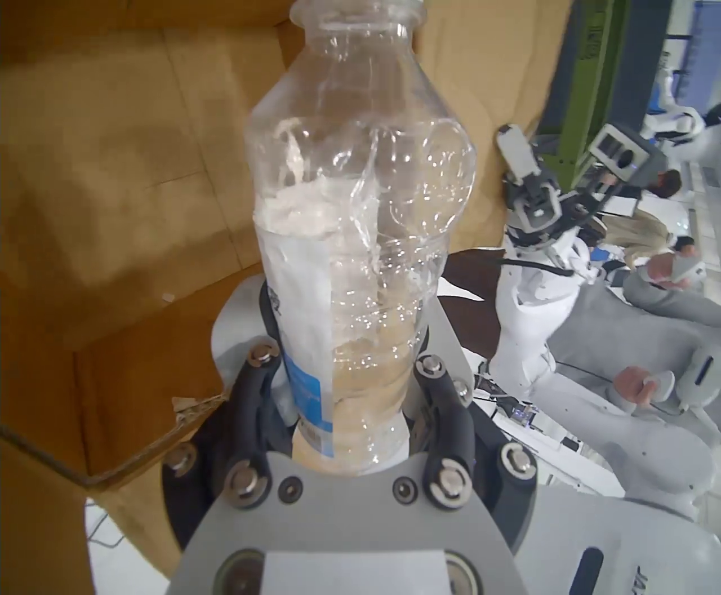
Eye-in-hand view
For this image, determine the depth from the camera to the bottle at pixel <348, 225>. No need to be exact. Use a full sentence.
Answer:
Seen from the camera, the bottle at pixel <348, 225> lies at a depth of 64 mm.
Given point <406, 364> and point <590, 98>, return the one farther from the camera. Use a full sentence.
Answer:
From the camera's viewpoint, the farther of point <406, 364> and point <590, 98> is point <590, 98>.
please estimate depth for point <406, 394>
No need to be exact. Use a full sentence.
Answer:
The z-distance from the camera to point <406, 394> is 96 mm.
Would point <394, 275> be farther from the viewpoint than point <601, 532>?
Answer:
No.
